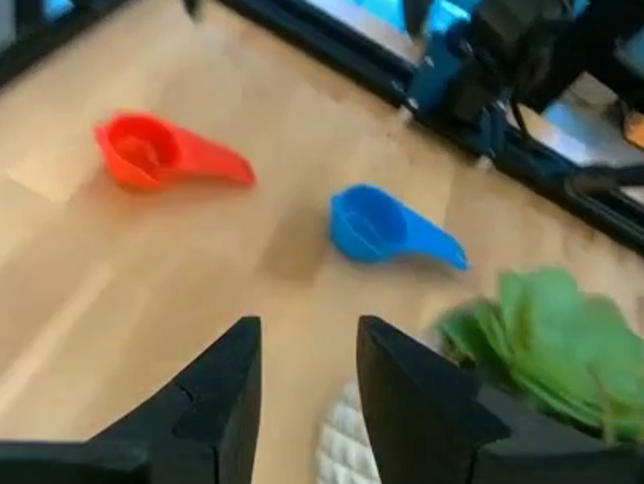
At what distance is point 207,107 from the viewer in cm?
47.1

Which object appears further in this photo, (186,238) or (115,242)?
(186,238)

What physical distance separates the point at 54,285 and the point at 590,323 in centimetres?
30.5

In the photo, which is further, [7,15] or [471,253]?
[7,15]

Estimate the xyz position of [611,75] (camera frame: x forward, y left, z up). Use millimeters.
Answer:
(886, -461, 268)

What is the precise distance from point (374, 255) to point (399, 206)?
56 mm

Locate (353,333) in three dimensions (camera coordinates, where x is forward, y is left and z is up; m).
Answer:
(0.400, -0.023, -0.070)

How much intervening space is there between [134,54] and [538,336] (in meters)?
0.415

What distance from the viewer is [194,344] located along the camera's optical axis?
1.096 ft

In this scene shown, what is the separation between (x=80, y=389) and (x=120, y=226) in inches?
4.79

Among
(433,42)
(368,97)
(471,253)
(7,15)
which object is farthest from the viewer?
(7,15)

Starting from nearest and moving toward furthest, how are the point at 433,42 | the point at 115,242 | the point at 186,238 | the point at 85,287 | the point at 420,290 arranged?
the point at 85,287 → the point at 115,242 → the point at 186,238 → the point at 420,290 → the point at 433,42

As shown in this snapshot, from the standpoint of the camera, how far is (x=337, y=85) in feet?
1.917

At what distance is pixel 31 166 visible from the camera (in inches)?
13.81

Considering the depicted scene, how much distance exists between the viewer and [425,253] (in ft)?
1.466

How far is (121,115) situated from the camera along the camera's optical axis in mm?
369

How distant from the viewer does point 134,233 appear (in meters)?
0.360

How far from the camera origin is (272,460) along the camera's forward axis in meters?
0.315

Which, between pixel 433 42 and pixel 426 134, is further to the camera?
pixel 433 42

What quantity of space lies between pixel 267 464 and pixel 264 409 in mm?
34

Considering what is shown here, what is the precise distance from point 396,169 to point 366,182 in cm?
5.0

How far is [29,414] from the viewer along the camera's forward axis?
0.264 meters

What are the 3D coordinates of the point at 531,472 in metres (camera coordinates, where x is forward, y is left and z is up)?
(0.051, -0.020, -0.022)
